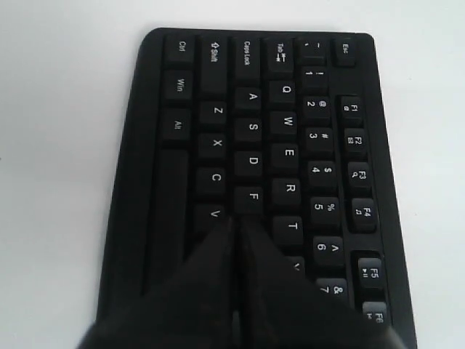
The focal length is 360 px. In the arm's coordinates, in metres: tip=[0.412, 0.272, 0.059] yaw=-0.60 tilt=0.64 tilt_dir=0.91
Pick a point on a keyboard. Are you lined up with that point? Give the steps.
Keyboard: pixel (264, 121)
Where the gripper would land, going straight down: (225, 261)
Gap right in the picture ≈ 0.019 m
Gap up in the picture ≈ 0.073 m
Picture right, in the arm's axes = (cos(yaw), sin(yaw)) = (cos(-0.60), sin(-0.60)) = (0.825, -0.565)
Picture up, in the arm's axes = (-sin(yaw), cos(yaw)) = (0.565, 0.825)
Move = gap right × picture right + gap up × picture up = 0.019 × (0.825, -0.565) + 0.073 × (0.565, 0.825) = (0.057, 0.049) m
Goal = tip + move = (0.412, 0.272) + (0.057, 0.049) = (0.469, 0.321) m
Distance to move = √(0.057² + 0.049²) = 0.075 m
Lined up (within 0.02 m)? 0.075 ≥ 0.02, so no
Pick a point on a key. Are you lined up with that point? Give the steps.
Key: pixel (213, 46)
Where the gripper would land, going straight down: (225, 261)
Gap right in the picture ≈ -0.010 m
Gap up in the picture ≈ 0.119 m
Picture right, in the arm's axes = (cos(yaw), sin(yaw)) = (cos(-0.60), sin(-0.60)) = (0.825, -0.565)
Picture up, in the arm's axes = (-sin(yaw), cos(yaw)) = (0.565, 0.825)
Move = gap right × picture right + gap up × picture up = -0.010 × (0.825, -0.565) + 0.119 × (0.565, 0.825) = (0.059, 0.104) m
Goal = tip + move = (0.412, 0.272) + (0.059, 0.104) = (0.471, 0.376) m
Distance to move = √(0.059² + 0.104²) = 0.120 m
Lined up (within 0.02 m)? 0.120 ≥ 0.02, so no
